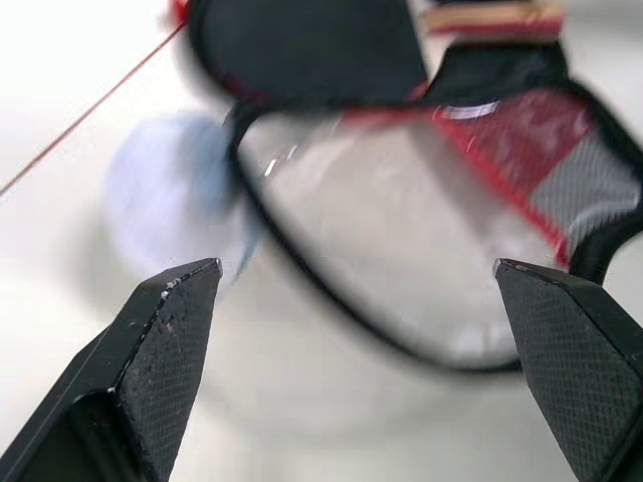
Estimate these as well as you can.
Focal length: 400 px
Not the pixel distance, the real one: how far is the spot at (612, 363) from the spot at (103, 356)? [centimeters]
Approximately 7.9 cm.
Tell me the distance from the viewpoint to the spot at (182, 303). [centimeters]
7.7 cm.
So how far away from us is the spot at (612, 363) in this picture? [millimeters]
It's roughly 61 mm from the lens.
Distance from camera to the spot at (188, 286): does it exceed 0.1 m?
No
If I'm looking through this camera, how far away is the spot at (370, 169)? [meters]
Maybe 0.243 m.
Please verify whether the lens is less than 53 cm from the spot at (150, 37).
Yes
